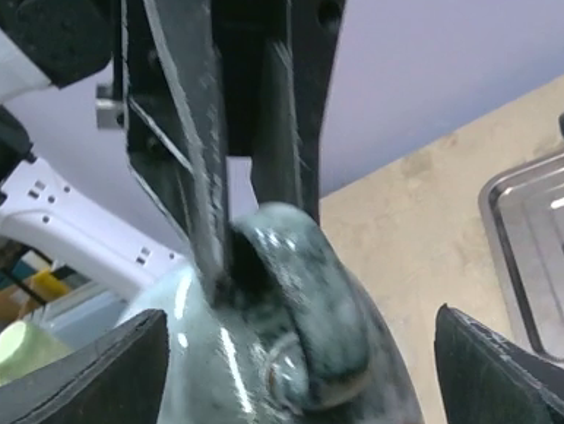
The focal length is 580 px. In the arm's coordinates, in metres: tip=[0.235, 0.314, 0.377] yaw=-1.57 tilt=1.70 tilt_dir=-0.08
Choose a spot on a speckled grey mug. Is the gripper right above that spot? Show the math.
Speckled grey mug: at (291, 414)
Where the gripper would land: (299, 316)
Offset right in the image ≈ -0.010 m
Offset up in the image ≈ -0.018 m
Image right, in the arm's axes = (cos(yaw), sin(yaw)) = (cos(-1.57), sin(-1.57)) = (0.001, -1.000)
Image up, in the arm's axes = (-sin(yaw), cos(yaw)) = (1.000, 0.001)
Move = offset right × image right + offset up × image up = -0.010 × (0.001, -1.000) + (-0.018) × (1.000, 0.001) = (-0.018, 0.010) m
Target = tip + move = (0.235, 0.314) + (-0.018, 0.010) = (0.217, 0.324) m
Length of the move = √((-0.018)² + 0.010²) = 0.021 m
Lined up (within 0.02 m)? 0.021 ≥ 0.02, so no
